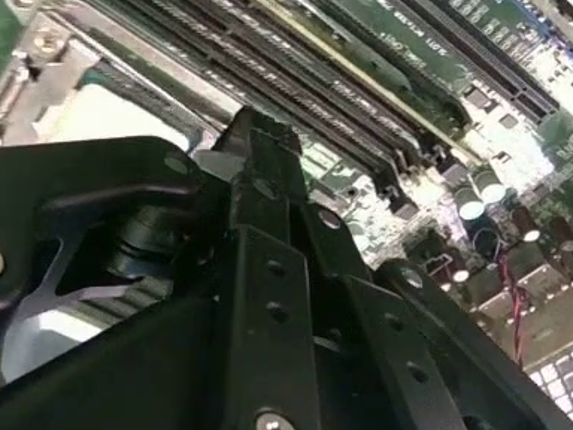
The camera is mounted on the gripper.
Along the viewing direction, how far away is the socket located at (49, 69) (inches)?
6.7 inches
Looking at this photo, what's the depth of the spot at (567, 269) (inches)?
9.2 inches
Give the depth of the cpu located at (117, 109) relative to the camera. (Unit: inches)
7.1 inches
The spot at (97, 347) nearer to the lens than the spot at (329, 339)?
Yes
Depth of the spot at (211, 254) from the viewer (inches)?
4.4 inches
